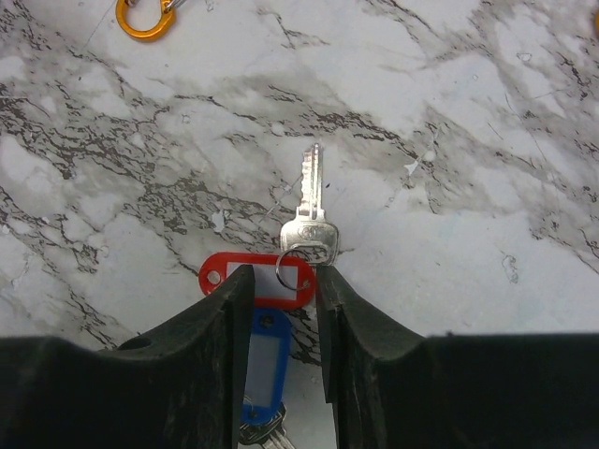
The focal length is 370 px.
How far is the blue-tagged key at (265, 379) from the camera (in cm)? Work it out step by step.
Physical size ~ 4.8 cm
Edges: (261, 423), (273, 310)
Size in the image = sqrt((273 - 261)**2 + (423 - 310)**2) = 114 px
Distance = focal length * physical size / size in the image = 370 * 4.8 / 114 = 15.6 cm
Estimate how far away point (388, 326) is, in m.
0.084
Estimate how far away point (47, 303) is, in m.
0.156
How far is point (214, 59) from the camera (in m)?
0.159
